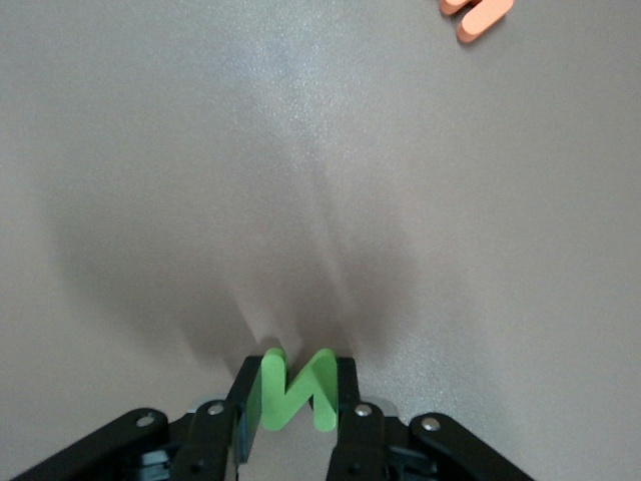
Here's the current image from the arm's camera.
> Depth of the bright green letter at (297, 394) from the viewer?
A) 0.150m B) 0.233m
A) 0.150m
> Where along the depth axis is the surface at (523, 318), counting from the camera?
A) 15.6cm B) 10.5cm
A) 15.6cm
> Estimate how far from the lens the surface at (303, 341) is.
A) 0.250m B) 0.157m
B) 0.157m
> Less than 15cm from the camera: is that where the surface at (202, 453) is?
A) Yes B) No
A) Yes
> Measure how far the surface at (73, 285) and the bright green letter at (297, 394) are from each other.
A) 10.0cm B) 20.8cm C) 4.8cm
A) 10.0cm
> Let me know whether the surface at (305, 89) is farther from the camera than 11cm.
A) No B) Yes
B) Yes
